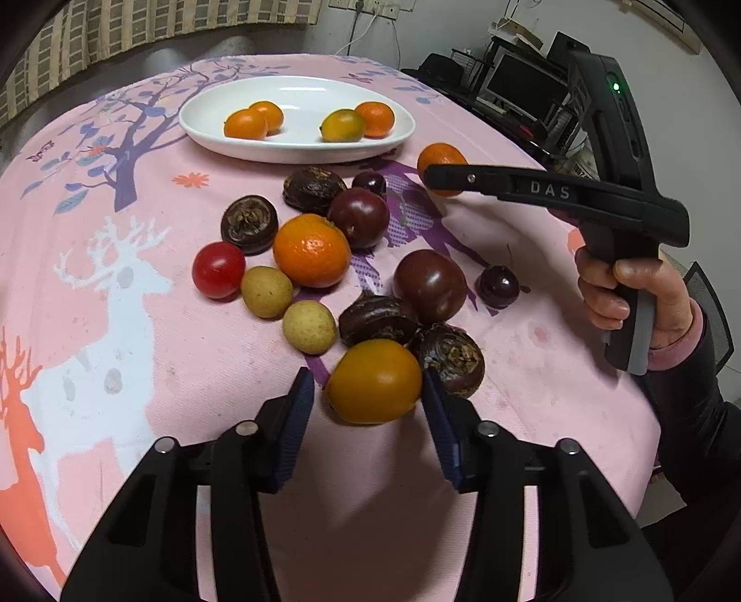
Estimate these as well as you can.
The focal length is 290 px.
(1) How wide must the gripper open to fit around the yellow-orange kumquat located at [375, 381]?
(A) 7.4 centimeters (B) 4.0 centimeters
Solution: B
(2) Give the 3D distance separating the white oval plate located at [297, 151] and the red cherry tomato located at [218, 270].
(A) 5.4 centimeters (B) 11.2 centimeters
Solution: B
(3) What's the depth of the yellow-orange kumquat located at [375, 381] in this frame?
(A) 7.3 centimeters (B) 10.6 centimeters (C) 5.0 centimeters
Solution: B
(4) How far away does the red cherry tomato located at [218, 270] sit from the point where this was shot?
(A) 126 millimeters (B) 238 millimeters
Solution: A
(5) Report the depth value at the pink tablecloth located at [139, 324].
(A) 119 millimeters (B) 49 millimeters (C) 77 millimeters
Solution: A
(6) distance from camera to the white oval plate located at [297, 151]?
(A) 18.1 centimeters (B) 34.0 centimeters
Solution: A
